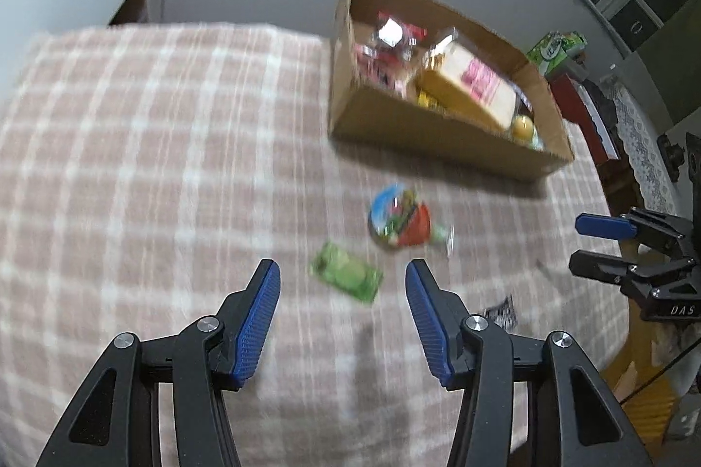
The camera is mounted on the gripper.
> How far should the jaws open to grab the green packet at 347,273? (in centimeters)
2.6
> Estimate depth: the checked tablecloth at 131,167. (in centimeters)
16.4
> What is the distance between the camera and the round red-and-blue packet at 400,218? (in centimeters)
20.0
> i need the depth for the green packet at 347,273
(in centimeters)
18.9
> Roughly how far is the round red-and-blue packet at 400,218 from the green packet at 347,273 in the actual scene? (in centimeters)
5.2
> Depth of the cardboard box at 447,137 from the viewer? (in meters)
0.215
